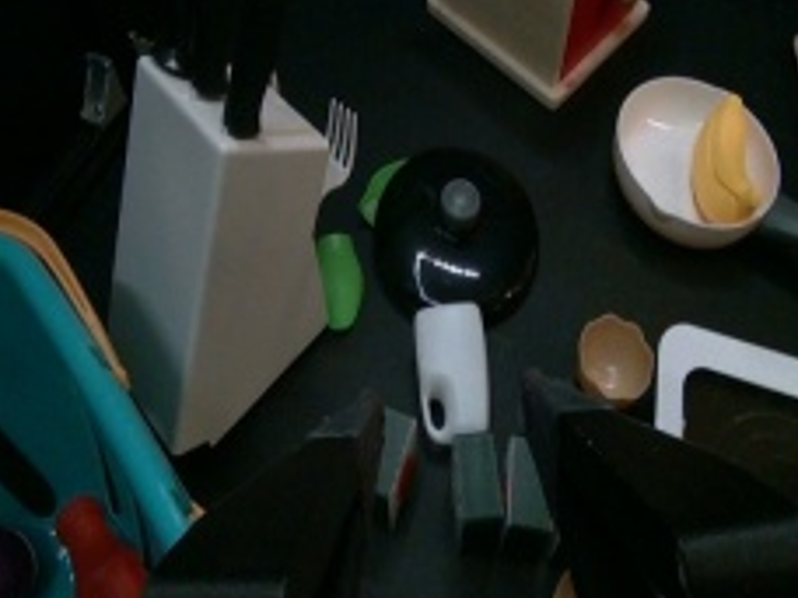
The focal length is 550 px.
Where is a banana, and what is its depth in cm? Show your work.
Position in the image: (722, 190)
Endpoints: (714, 112), (729, 222)
Span in the image = √((729 − 714)² + (222 − 112)²) = 111 px
True span ≈ 7.7 cm
Distance from the camera = focal length × true span / span in the image = 550 × 7.7 / 111 = 38.2 cm
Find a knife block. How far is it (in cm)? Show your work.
Position in the image: (215, 285)
Endpoints: (116, 250), (321, 273)
Span in the image = √((321 − 116)² + (273 − 250)²) = 206 px
True span ≈ 10.3 cm
Distance from the camera = focal length × true span / span in the image = 550 × 10.3 / 206 = 27.5 cm
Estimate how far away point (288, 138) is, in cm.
25.7
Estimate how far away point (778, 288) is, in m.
0.379
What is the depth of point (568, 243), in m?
0.389
